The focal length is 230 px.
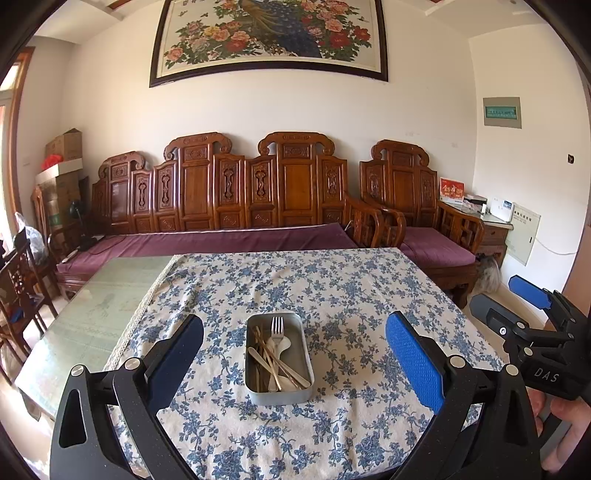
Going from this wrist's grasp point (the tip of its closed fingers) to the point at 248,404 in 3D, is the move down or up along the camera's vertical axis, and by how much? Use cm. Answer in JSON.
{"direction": "down", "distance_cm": 24.9}

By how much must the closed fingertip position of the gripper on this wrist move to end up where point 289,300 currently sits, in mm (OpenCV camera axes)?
(-17, 108, 516)

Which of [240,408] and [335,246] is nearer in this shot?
[240,408]

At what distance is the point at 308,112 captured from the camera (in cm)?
138.2

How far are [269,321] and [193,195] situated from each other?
49.96 inches

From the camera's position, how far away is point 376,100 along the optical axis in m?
1.354

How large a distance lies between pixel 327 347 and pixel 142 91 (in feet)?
6.737

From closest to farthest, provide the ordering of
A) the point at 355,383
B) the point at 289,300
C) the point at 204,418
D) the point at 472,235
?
1. the point at 204,418
2. the point at 355,383
3. the point at 289,300
4. the point at 472,235

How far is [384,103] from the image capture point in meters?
1.364

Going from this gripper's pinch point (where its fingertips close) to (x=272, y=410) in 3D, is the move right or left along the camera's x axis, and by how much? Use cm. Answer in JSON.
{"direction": "left", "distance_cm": 4.1}

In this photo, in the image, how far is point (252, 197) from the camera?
1491 millimetres

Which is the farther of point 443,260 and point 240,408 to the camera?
point 443,260

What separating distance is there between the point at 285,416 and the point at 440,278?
116.4 cm

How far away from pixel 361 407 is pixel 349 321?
9.88 inches

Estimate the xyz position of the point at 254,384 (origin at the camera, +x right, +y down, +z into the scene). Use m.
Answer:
(-0.079, 0.259, 0.384)

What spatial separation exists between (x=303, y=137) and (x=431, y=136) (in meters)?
1.106

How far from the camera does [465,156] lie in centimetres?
153.9

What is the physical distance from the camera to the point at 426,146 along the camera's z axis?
1.504 m

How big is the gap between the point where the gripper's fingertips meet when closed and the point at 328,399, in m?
0.343

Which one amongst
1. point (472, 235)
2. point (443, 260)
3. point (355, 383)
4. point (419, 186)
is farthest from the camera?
point (419, 186)

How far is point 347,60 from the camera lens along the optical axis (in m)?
1.190

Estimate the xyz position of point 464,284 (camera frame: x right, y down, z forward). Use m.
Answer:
(1.124, 0.220, 1.188)

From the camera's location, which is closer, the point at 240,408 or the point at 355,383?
the point at 240,408

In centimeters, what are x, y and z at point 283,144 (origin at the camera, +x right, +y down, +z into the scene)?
(-7.7, -72.7, 142.7)

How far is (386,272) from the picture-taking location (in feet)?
2.601

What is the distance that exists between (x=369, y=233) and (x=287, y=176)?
690 millimetres

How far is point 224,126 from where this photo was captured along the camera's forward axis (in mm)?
1369
